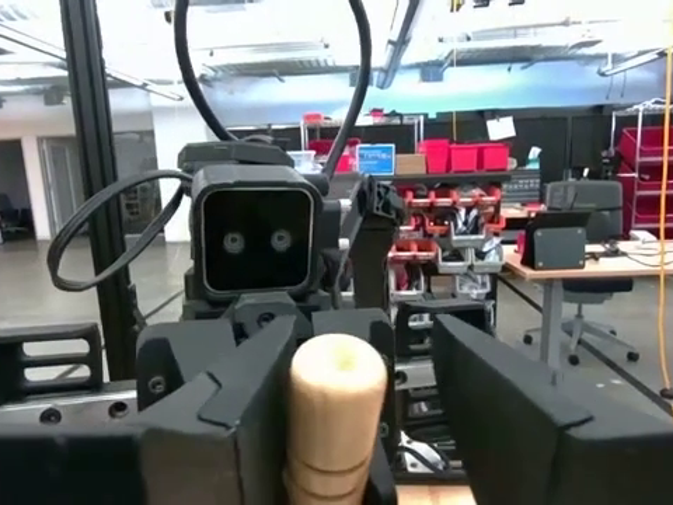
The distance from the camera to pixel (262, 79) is 5.2 meters.
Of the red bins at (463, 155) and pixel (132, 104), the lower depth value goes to the red bins at (463, 155).
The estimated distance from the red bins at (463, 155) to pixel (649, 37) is 4.1 meters.
